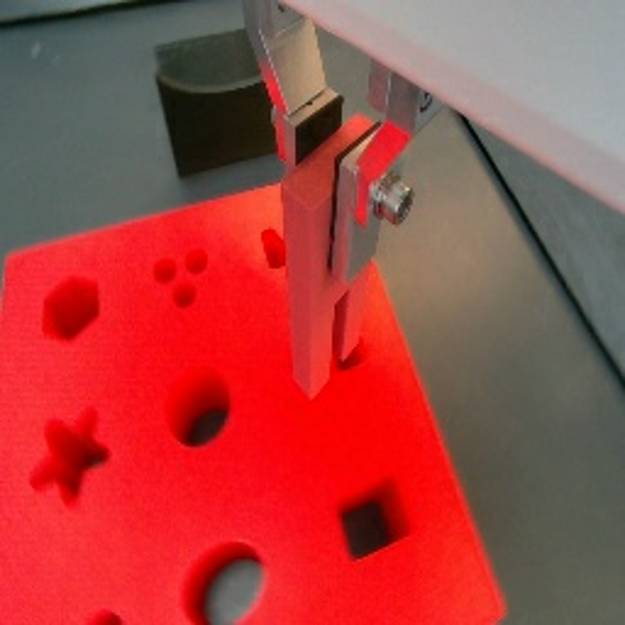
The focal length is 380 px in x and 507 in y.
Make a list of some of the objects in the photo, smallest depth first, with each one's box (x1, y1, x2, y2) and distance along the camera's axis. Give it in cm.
- red foam board: [0, 186, 503, 625]; 20.0 cm
- black curved block: [156, 29, 276, 176]; 31.2 cm

